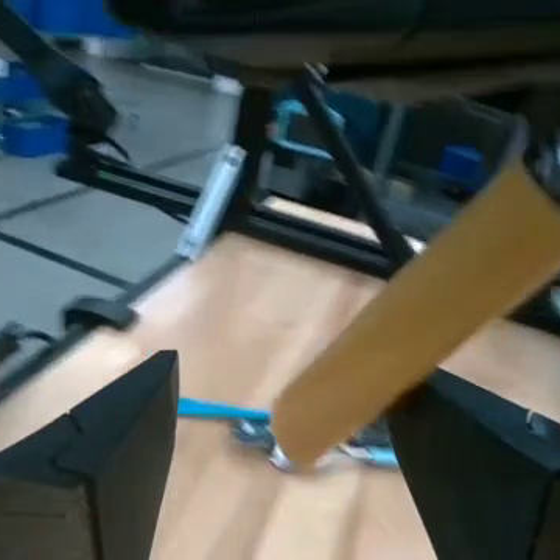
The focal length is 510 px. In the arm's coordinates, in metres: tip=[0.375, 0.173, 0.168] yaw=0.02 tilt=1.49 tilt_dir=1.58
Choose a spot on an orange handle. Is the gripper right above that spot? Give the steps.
Orange handle: at (431, 304)
Going straight down, the gripper lands at: (279, 368)
Offset right in the picture ≈ 0.015 m
Offset up in the picture ≈ -0.024 m, ignoring height (the point only appears above the landing spot because of the viewpoint)
Picture right, in the arm's axes = (cos(yaw), sin(yaw)) = (cos(0.02), sin(0.02)) = (1.000, 0.020)
Picture up, in the arm's axes = (-sin(yaw), cos(yaw)) = (-0.020, 1.000)
Move = offset right × picture right + offset up × picture up = 0.015 × (1.000, 0.020) + (-0.024) × (-0.020, 1.000) = (0.015, -0.024) m
New position = tip + move = (0.375, 0.173) + (0.015, -0.024) = (0.390, 0.149) m
Distance to move = √(0.015² + (-0.024)²) = 0.028 m
Lined up (within 0.02 m)? 0.028 ≥ 0.02, so no
